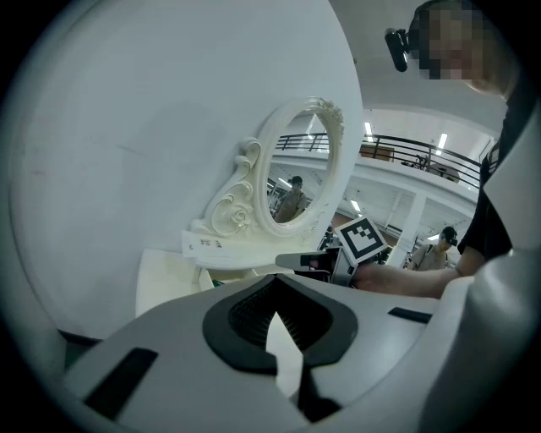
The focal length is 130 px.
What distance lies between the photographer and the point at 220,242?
36.6 centimetres

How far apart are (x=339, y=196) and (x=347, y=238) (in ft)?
2.89

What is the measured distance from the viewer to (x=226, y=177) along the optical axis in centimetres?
37.9

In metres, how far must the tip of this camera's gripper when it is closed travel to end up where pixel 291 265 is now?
0.12

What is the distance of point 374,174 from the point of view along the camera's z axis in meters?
2.23

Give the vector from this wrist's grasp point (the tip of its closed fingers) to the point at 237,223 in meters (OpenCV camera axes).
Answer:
(-0.121, -0.020, 0.289)

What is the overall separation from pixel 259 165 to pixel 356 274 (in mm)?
366

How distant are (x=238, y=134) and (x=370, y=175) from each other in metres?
3.00

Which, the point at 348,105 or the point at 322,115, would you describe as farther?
the point at 348,105

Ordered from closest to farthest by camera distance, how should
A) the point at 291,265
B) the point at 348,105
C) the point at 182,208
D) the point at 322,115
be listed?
the point at 291,265 → the point at 182,208 → the point at 322,115 → the point at 348,105

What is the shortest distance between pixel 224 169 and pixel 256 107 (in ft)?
0.75

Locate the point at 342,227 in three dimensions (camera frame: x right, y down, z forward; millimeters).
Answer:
(113, 24, 188)

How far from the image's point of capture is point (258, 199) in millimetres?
425

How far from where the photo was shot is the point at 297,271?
0.683 feet

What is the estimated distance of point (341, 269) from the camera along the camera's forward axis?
166mm

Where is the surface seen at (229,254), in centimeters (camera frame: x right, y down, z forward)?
(-11.9, 11.4, 33.4)

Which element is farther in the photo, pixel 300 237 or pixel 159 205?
pixel 300 237

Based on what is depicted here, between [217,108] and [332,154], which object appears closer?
[217,108]

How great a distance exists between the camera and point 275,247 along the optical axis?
577mm

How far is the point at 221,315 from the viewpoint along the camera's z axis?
49mm

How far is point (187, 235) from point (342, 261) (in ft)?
1.19

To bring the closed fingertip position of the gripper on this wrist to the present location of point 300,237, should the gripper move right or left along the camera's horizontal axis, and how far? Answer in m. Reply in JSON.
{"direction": "right", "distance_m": 0.154}

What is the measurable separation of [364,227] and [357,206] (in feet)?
14.14

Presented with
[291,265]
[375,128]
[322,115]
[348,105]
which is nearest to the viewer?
[291,265]

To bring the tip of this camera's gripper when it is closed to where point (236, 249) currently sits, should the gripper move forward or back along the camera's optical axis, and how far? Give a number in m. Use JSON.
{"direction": "forward", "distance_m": 0.269}

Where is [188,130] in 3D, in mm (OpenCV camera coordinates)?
(-216, -214, 261)

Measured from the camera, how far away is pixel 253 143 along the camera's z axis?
341mm
